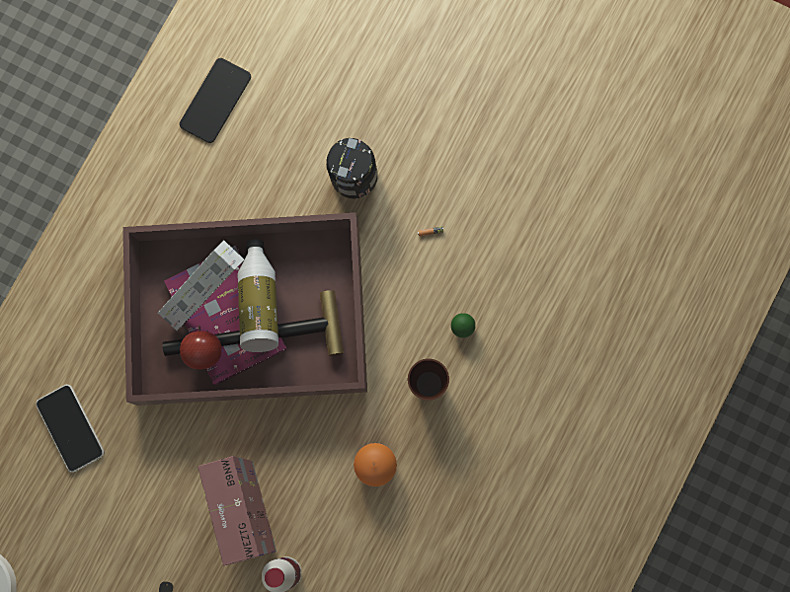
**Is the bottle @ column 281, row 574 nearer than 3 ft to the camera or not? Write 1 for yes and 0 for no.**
0

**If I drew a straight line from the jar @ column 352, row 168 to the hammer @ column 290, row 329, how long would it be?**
1 ft

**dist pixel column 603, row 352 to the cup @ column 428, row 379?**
1 ft

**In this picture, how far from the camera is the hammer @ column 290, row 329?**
7 ft

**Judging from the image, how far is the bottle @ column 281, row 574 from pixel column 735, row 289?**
3 ft

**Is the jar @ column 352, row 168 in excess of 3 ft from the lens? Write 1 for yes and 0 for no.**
1

